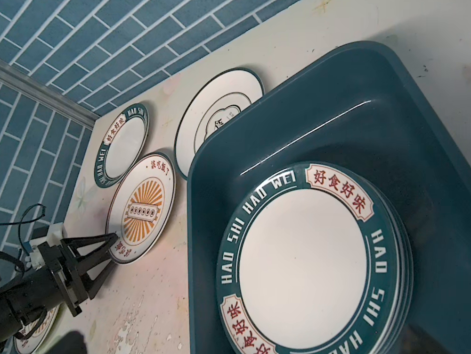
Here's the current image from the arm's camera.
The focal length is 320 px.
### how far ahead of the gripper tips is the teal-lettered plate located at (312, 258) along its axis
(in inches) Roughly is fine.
6 inches

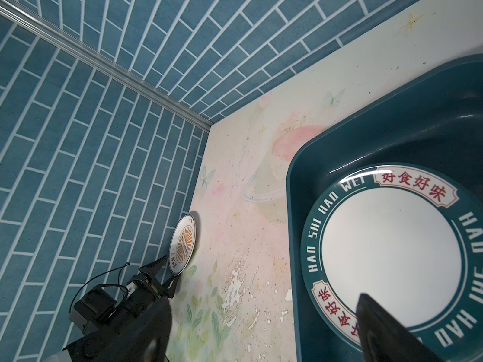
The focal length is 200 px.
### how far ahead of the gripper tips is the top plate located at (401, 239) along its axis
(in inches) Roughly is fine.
4 inches

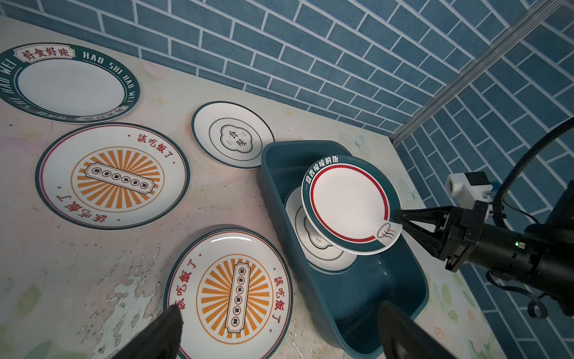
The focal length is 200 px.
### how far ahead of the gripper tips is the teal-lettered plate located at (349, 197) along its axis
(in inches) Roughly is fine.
10 inches

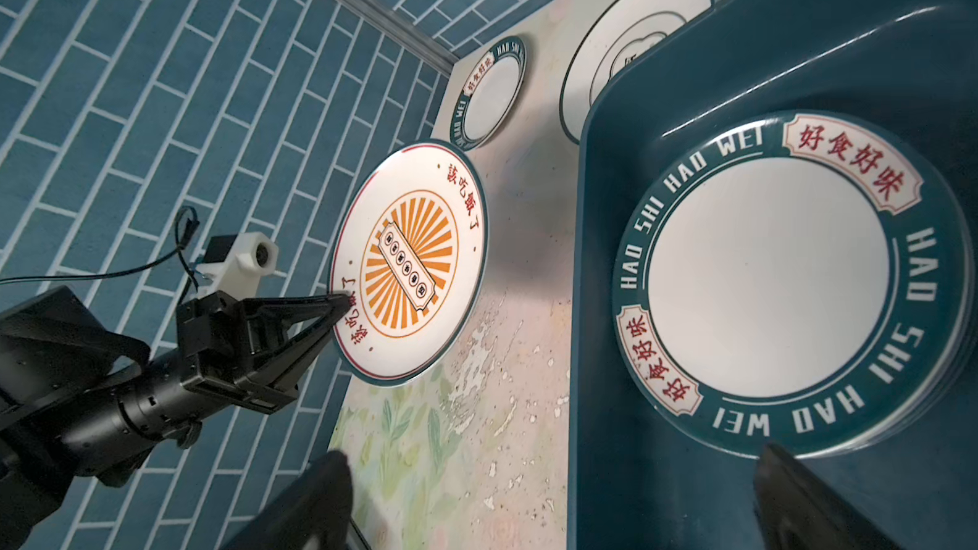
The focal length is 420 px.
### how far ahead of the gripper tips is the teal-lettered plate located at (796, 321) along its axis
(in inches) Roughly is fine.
4 inches

